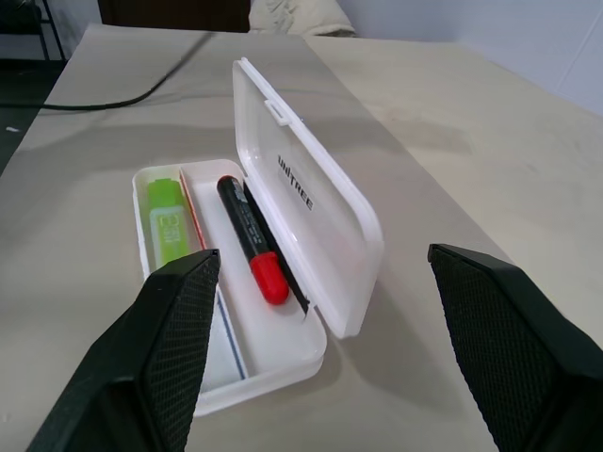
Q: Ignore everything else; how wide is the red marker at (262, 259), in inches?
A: 0.6 inches
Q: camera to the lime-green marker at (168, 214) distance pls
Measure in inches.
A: 10.3 inches
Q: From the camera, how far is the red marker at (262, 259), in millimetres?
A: 237 millimetres
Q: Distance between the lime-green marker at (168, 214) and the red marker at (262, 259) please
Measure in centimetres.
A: 7.8 centimetres
